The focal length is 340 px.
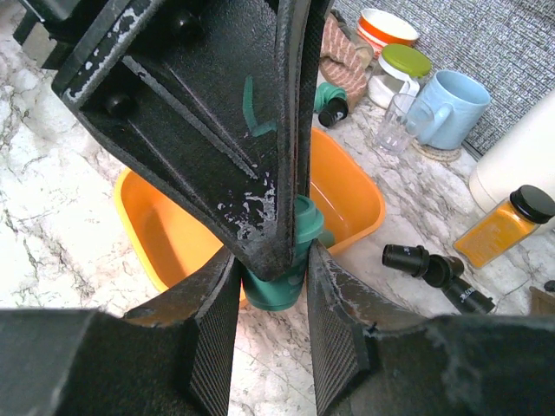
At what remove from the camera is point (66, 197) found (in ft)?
1.12

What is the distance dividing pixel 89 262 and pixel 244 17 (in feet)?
0.95

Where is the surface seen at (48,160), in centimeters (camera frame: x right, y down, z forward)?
(-24.8, -5.3, 36.3)

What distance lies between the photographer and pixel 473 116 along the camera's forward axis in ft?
1.62

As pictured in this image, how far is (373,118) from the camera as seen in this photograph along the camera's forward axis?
1.844 ft

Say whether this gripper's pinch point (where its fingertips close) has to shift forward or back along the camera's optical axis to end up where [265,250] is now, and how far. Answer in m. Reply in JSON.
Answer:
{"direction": "back", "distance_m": 0.039}

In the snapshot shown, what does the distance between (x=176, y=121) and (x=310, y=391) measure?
0.874 feet

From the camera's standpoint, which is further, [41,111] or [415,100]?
[415,100]

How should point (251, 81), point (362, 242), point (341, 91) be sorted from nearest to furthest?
point (251, 81) → point (362, 242) → point (341, 91)

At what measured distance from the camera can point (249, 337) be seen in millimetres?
302

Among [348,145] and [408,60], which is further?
[408,60]

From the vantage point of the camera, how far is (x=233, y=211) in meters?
0.11

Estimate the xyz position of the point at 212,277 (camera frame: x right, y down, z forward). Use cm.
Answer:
(-1.9, 2.0, 9.9)

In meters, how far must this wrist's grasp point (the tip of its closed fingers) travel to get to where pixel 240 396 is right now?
0.18

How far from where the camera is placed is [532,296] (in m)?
0.38

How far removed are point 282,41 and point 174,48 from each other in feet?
0.10

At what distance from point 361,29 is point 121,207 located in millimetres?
558

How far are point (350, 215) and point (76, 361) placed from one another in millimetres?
371

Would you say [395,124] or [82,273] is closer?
[82,273]

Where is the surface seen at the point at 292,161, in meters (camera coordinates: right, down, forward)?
(0.004, -0.014, 0.100)

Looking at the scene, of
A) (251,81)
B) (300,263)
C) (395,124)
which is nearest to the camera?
(251,81)

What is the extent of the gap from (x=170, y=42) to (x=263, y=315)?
10.53 inches

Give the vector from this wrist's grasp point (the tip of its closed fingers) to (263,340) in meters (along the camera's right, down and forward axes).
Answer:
(-0.009, 0.098, 0.154)

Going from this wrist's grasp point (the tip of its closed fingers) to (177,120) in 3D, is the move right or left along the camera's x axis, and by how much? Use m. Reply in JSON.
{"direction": "left", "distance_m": 0.024}

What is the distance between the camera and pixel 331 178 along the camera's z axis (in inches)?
15.90

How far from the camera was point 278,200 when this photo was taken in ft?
0.34

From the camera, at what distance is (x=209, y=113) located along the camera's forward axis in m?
0.10
